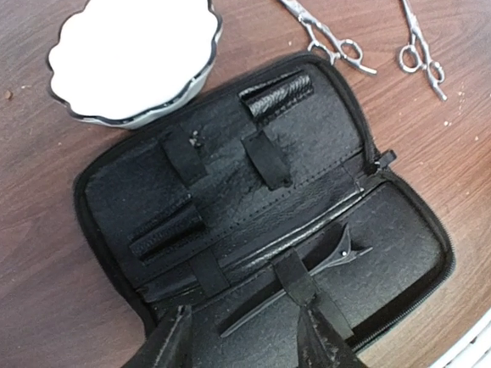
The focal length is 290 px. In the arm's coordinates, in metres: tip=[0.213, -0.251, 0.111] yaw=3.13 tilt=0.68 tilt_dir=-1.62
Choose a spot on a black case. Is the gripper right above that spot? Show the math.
Black case: pixel (264, 181)
Spot straight below the gripper: (240, 286)
Offset right in the image: about 0.015 m
Offset up in the image: about 0.071 m
Image right, in the arm's axes = (cos(yaw), sin(yaw)) = (cos(3.13), sin(3.13)) = (-1.000, 0.012)
Image up, in the arm's axes = (-sin(yaw), cos(yaw)) = (-0.012, -1.000)
Move = offset right * image right + offset up * image up = 0.015 * (-1.000, 0.012) + 0.071 * (-0.012, -1.000) = (-0.016, -0.071) m
New position = tip + move = (0.213, -0.251) + (-0.016, -0.071) = (0.197, -0.322) m
Distance to move = sqrt((-0.016)^2 + (-0.071)^2) = 0.073 m
Lined up (within 0.02 m)? 0.073 >= 0.02, so no
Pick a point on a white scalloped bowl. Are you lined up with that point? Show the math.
White scalloped bowl: pixel (131, 58)
Spot straight below the gripper: (240, 286)
Offset right in the image: about -0.079 m
Offset up in the image: about 0.152 m
Image right, in the arm's axes = (cos(yaw), sin(yaw)) = (cos(3.13), sin(3.13)) = (-1.000, 0.012)
Image up, in the arm's axes = (-sin(yaw), cos(yaw)) = (-0.012, -1.000)
Move = offset right * image right + offset up * image up = -0.079 * (-1.000, 0.012) + 0.152 * (-0.012, -1.000) = (0.077, -0.153) m
New position = tip + move = (0.213, -0.251) + (0.077, -0.153) = (0.290, -0.404) m
Distance to move = sqrt(0.077^2 + (-0.153)^2) = 0.171 m
Lined up (within 0.02 m)? 0.171 >= 0.02, so no
